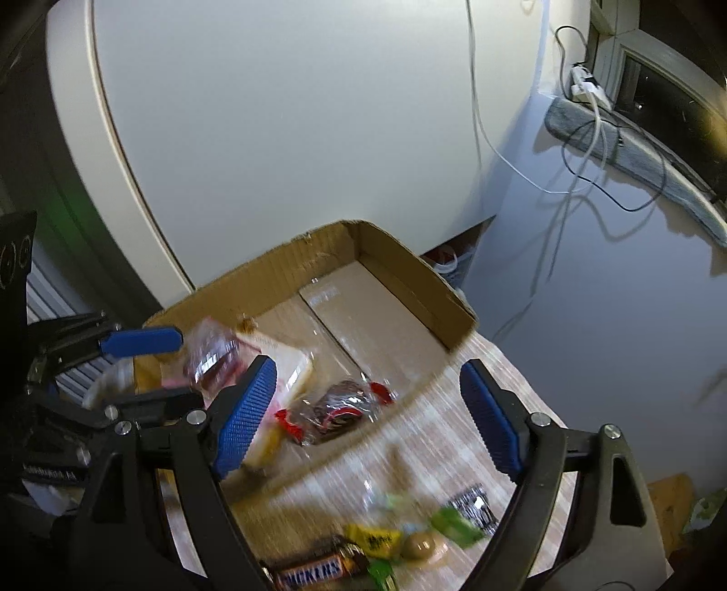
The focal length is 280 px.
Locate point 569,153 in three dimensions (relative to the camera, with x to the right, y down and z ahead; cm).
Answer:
(38.2, -25.1, 37.8)

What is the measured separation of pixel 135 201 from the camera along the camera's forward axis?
16.8 cm

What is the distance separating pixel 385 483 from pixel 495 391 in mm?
153

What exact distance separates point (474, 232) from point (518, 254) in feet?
0.418

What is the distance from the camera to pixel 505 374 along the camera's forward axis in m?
0.233

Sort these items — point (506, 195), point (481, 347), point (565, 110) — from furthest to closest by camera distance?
point (506, 195) > point (565, 110) > point (481, 347)

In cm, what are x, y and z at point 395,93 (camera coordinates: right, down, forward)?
(3.3, -21.5, 25.6)

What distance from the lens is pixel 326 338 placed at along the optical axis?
258 mm

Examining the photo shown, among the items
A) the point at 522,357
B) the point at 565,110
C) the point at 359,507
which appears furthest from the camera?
the point at 522,357

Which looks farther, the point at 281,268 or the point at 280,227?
the point at 280,227

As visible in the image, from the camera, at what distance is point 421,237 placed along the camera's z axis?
0.487m

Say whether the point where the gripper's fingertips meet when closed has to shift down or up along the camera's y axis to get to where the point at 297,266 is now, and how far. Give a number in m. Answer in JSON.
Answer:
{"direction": "up", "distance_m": 0.058}

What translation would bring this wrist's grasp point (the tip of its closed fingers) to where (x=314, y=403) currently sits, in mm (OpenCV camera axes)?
(-37, 44, 54)

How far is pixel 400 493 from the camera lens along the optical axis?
0.570ft

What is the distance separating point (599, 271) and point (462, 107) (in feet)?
1.379

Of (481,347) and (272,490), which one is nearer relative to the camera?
(272,490)

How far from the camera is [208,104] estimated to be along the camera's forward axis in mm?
162

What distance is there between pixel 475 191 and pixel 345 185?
0.984 feet

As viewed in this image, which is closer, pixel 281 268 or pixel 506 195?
pixel 281 268

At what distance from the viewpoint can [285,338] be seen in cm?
25.7

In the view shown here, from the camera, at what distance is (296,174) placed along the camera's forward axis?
26.4 centimetres

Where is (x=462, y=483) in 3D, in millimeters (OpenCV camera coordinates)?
(78, 157, 175)

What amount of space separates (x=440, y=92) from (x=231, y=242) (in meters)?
0.311

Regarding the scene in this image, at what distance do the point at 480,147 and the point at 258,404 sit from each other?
0.481 metres

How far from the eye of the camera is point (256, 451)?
0.520 ft

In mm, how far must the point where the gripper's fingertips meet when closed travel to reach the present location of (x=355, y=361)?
118

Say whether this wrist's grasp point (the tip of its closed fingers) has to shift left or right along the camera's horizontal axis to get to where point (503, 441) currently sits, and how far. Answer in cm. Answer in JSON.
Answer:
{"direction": "right", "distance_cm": 4.0}
